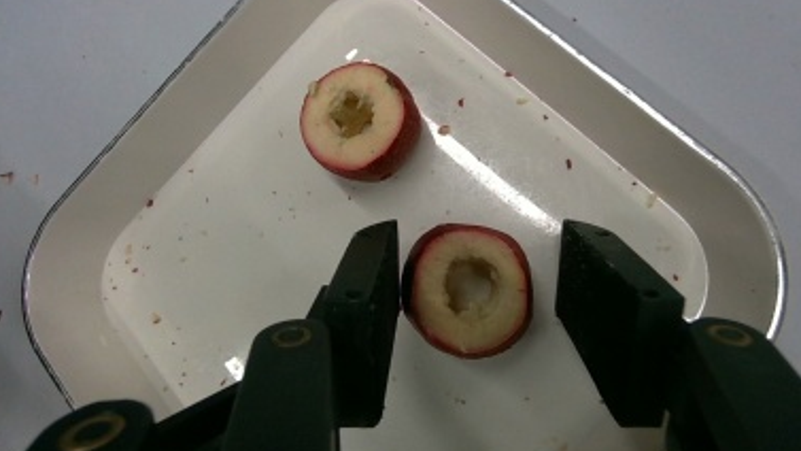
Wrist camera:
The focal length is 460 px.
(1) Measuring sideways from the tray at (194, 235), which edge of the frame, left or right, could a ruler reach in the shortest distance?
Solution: left
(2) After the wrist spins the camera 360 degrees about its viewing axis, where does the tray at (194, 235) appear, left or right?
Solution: left
